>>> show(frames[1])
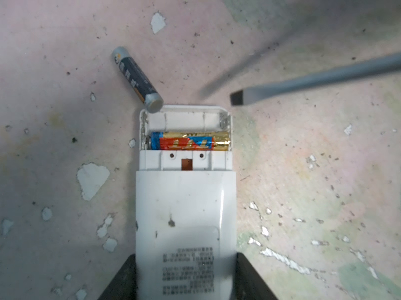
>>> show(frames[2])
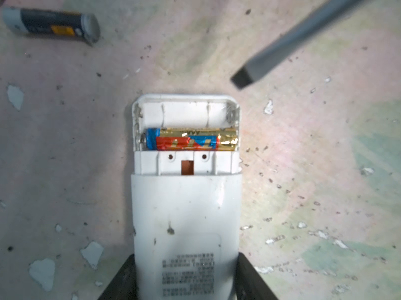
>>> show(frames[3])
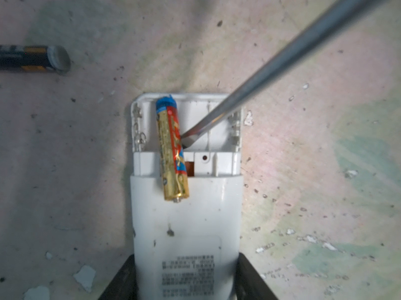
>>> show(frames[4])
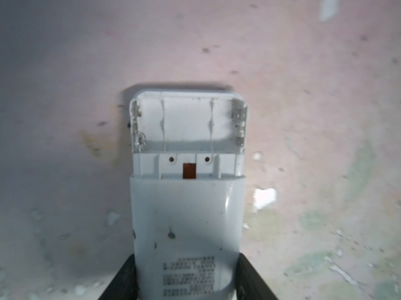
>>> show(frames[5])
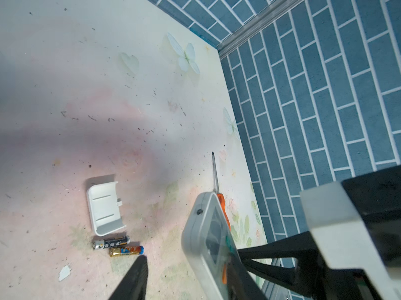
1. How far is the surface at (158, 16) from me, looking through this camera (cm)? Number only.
38.8
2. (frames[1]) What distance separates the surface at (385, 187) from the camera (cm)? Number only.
11.8
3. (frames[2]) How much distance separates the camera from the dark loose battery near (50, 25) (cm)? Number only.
8.0
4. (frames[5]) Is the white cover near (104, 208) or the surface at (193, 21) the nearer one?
white cover near (104, 208)
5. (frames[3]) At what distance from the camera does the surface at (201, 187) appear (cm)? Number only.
7.4
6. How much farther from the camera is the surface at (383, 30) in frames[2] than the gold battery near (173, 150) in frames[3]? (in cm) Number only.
2.9
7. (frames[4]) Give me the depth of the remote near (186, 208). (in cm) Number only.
7.4
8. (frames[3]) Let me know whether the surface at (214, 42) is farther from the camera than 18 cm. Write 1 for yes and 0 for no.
0
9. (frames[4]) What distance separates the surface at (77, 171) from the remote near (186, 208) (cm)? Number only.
5.8
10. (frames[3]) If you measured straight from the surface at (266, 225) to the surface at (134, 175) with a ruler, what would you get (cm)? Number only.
7.8
